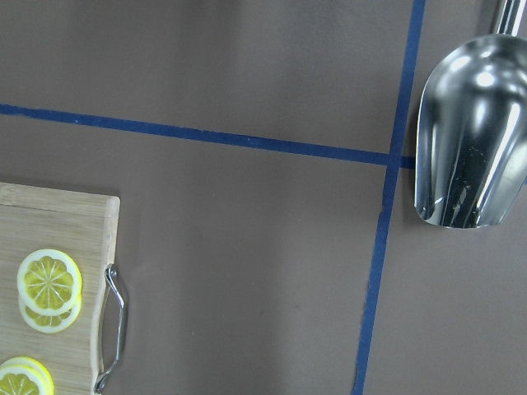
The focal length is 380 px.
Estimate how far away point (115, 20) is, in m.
0.344
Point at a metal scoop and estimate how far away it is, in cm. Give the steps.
Position in the image: (470, 140)
Edges: (470, 40), (470, 227)
Size in the image = 227 - 40 = 187 px
Physical size ~ 14.1 cm
Distance = focal length * physical size / size in the image = 380 * 14.1 / 187 = 28.7 cm
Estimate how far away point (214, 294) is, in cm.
34.3
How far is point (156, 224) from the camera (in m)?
0.346
